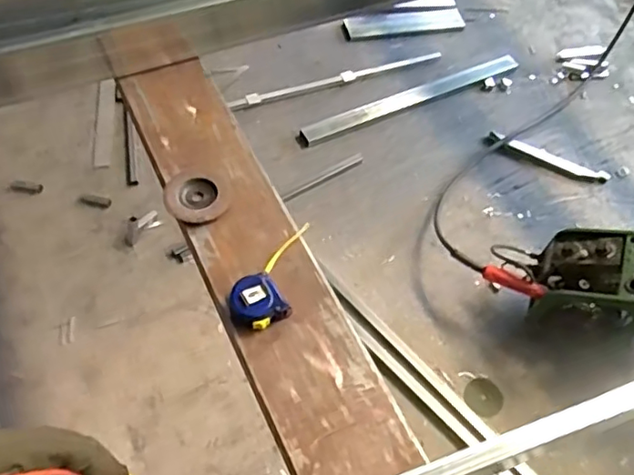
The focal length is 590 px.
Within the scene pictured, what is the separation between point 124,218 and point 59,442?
3.455ft

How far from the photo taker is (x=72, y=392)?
1.353 metres

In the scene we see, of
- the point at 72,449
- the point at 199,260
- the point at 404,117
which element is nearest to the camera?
the point at 72,449

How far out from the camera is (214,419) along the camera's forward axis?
135.5 cm

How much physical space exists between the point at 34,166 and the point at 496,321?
1344mm

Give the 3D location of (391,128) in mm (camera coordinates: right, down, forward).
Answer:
(233, -342, 1840)

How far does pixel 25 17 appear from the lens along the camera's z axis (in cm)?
87.4

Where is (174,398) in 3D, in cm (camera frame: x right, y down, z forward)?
(-33.5, 37.8, 137.8)

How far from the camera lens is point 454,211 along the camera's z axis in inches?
66.57

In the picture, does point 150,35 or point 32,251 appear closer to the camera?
point 150,35

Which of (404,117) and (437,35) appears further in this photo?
(437,35)

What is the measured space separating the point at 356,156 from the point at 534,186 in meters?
0.544

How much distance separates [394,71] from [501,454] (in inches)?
63.60

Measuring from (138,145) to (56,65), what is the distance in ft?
2.486

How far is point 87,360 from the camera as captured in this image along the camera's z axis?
1.394m

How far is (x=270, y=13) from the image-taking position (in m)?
1.008

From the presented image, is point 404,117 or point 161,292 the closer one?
point 161,292

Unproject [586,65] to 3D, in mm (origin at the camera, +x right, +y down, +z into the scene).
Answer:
(926, -591, 2014)

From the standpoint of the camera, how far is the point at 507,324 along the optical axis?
150.5cm

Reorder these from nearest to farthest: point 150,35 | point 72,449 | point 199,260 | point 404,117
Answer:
point 72,449 → point 199,260 → point 150,35 → point 404,117

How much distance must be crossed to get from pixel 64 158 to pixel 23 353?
594 millimetres

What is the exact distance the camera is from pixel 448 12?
2.119 metres

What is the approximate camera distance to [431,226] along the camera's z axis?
1659 millimetres
